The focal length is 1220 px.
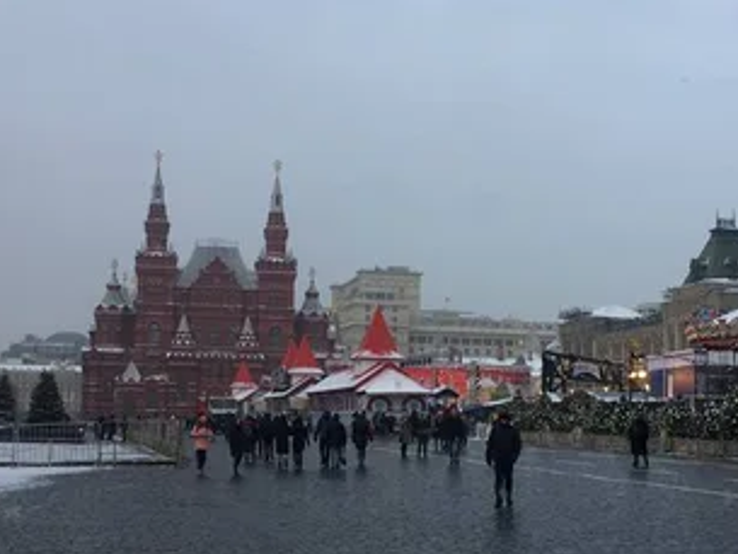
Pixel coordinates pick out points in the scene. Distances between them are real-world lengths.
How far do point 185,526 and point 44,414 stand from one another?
172ft

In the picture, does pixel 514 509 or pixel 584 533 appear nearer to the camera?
pixel 584 533

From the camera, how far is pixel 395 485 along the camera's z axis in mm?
23783

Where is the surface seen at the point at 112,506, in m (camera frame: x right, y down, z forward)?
(-3.95, 3.57, 19.21)

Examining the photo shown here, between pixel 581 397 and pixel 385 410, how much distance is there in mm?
12652

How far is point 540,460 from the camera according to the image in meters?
33.9

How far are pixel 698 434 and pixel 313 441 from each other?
1913 cm

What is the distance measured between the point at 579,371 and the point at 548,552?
146 ft

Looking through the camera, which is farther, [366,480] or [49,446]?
[49,446]

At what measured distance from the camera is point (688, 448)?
3527cm

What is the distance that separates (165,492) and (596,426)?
23079 mm

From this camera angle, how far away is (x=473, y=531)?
14678 millimetres

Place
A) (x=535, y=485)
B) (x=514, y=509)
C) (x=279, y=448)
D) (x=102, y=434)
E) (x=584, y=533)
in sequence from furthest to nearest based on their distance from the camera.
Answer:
(x=102, y=434), (x=279, y=448), (x=535, y=485), (x=514, y=509), (x=584, y=533)

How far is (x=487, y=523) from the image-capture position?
1554 centimetres

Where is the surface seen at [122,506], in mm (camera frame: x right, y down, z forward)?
(-3800, 3569, 19197)

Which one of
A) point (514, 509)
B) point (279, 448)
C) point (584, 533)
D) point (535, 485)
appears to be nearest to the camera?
point (584, 533)

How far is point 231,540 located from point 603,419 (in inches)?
1179

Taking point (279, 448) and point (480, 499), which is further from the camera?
point (279, 448)

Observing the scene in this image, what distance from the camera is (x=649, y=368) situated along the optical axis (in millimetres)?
53712

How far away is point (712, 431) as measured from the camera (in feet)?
112

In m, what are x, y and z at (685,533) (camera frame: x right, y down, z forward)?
(3.73, 3.02, 14.04)

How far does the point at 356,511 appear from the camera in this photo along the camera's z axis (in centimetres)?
1769

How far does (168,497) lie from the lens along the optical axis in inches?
841
